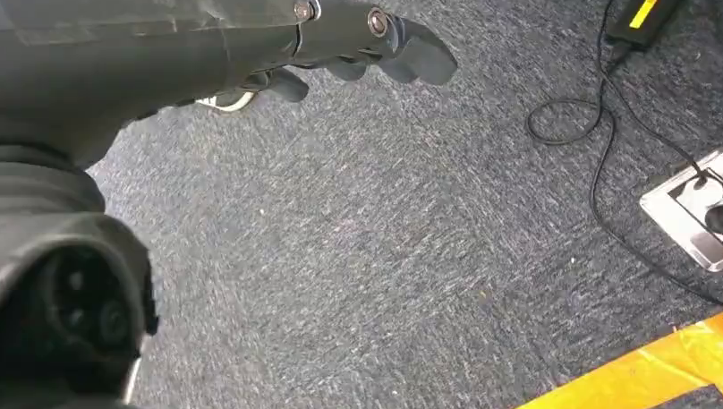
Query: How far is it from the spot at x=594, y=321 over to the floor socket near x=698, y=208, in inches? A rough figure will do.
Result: 7 inches
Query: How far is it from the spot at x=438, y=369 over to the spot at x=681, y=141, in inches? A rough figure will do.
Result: 16 inches
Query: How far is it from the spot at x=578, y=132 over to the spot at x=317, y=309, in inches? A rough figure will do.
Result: 19 inches
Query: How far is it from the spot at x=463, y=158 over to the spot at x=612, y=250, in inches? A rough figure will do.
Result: 9 inches
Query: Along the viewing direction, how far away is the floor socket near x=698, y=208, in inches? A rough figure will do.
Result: 17 inches
